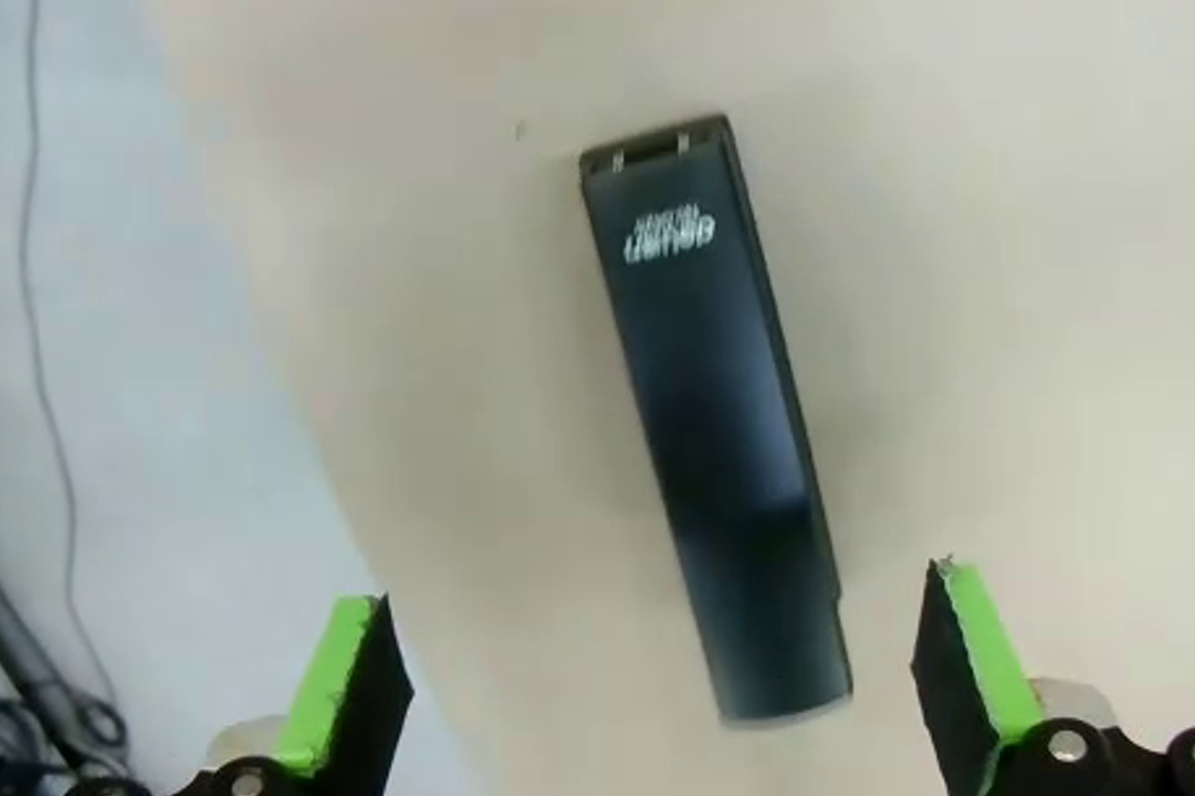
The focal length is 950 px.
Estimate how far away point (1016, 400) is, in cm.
20.9
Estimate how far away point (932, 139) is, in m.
0.194
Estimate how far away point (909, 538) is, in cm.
22.2
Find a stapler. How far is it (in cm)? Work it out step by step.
Position in the image: (710, 426)
Edges: (647, 443), (798, 404)
Size in the image = √((798 - 647)² + (443 - 404)²) = 156 px
True size ≈ 2.9 cm
Depth = focal length · true size / size in the image = 950 · 2.9 / 156 = 17.7 cm
